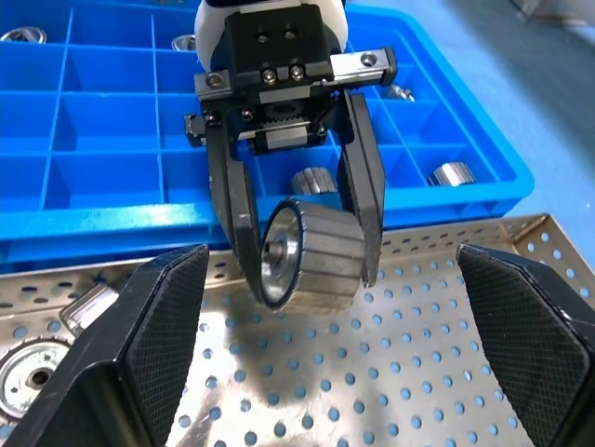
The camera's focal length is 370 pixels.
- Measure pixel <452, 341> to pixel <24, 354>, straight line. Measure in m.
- 0.223 m.
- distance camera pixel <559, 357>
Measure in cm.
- 6.4 cm.
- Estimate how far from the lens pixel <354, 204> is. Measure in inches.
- 5.8 in.
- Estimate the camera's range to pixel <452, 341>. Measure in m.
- 0.221 m.
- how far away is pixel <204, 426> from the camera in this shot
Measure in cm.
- 17.3 cm.
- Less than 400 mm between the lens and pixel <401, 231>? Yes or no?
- Yes.
